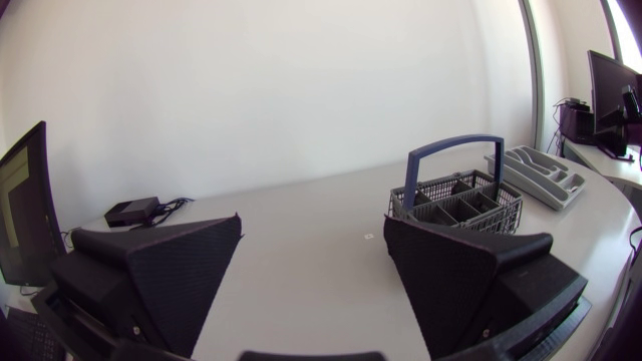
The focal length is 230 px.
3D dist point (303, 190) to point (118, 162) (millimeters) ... 784
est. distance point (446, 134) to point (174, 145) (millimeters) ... 1092
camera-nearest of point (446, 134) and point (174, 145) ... point (174, 145)
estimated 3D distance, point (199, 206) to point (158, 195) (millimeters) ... 221
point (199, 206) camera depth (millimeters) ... 727
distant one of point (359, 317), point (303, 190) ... point (303, 190)
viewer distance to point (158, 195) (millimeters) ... 763
